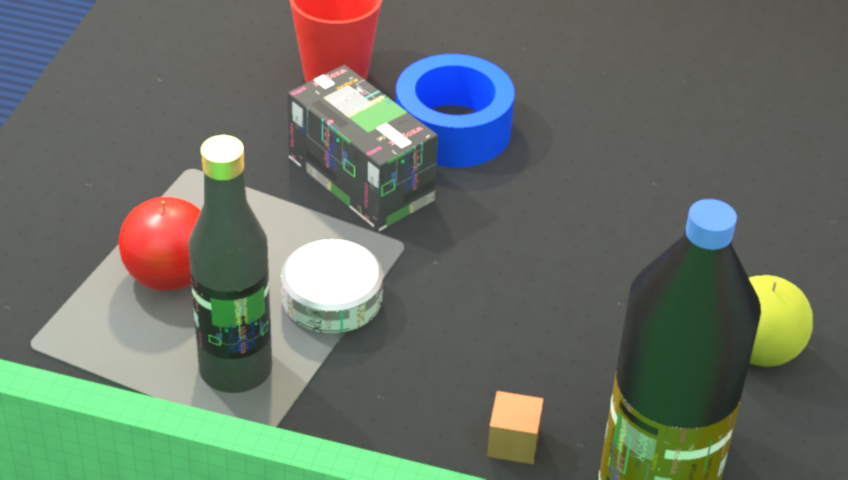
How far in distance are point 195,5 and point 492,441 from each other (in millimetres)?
660

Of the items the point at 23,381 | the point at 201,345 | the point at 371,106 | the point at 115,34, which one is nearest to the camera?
the point at 23,381

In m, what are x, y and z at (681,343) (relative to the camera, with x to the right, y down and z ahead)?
(0.167, 0.067, 1.098)

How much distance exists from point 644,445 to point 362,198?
1.416 ft

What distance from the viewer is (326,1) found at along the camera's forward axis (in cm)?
165.3

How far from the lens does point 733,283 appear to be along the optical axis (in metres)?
1.09

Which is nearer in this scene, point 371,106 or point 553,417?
point 553,417

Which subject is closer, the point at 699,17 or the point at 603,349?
the point at 603,349

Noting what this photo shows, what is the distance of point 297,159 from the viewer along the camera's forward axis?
1569mm

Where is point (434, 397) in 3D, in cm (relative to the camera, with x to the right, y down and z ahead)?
(0.8, 12.7, 136.9)

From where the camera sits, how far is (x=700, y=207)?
108.0cm

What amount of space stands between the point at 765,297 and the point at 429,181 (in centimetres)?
32.6

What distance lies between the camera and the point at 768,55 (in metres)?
1.72

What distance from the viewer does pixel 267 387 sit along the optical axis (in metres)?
1.37

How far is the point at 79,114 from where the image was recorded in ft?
5.30

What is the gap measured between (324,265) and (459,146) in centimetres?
21.0

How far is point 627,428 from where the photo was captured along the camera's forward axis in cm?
117.8
